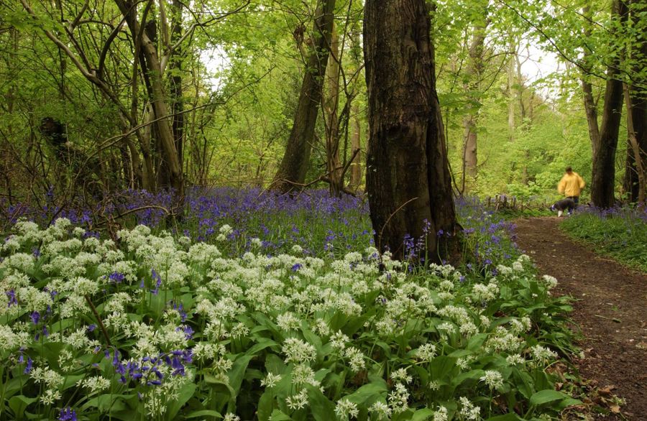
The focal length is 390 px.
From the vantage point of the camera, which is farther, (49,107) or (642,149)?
(642,149)

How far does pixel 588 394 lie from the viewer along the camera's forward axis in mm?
2809

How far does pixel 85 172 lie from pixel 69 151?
60cm

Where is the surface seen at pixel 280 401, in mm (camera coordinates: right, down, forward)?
(-202, 886, 1800)

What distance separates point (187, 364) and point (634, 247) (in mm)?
8625

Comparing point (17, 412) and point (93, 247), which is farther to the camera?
point (93, 247)

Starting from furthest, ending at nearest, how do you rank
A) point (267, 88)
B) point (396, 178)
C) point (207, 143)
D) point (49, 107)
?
point (267, 88) > point (207, 143) > point (49, 107) > point (396, 178)

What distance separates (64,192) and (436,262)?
4607 millimetres

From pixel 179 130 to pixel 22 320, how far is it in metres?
7.78

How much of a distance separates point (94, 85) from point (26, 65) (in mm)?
1115

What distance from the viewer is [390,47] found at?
4.30 m

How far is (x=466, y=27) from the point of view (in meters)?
8.34

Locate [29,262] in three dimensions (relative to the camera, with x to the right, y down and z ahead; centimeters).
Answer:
(-196, 35, 258)

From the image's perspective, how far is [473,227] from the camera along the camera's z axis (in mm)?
6484

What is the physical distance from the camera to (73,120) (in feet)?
20.4

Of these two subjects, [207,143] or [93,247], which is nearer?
[93,247]

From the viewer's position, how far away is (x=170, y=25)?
9.69 m

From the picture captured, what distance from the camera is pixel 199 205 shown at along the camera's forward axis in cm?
620

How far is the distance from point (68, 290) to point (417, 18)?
426 cm

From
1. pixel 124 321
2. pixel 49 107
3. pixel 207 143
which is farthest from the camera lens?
pixel 207 143

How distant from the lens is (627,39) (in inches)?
304

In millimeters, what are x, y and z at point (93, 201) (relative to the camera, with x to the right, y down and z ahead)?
(-3439, -135, 5805)

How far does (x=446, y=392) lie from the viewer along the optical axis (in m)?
2.19
